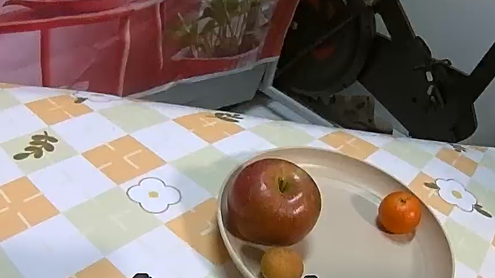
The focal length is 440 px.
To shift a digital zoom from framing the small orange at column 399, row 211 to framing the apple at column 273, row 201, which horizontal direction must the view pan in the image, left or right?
left
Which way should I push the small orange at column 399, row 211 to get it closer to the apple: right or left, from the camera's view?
left
